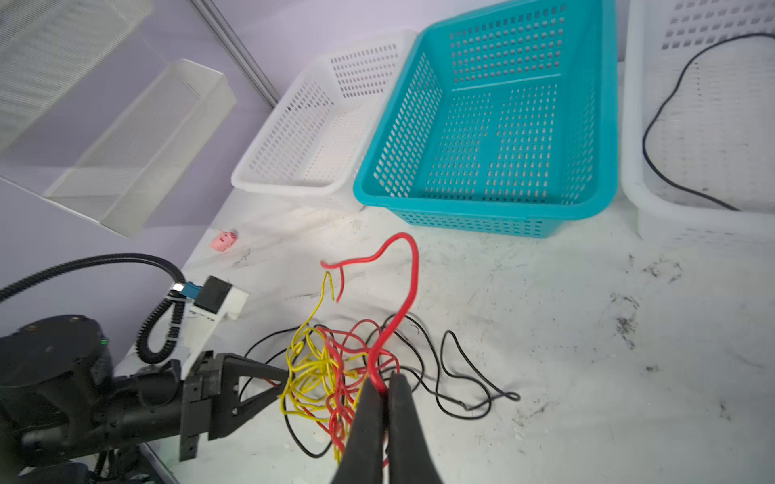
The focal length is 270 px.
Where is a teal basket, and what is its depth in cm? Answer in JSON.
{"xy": [491, 153], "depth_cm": 41.2}
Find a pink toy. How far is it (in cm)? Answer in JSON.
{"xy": [224, 240], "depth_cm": 55.3}
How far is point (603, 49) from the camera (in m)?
0.291
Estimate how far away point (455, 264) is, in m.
0.354
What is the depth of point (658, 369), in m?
0.236
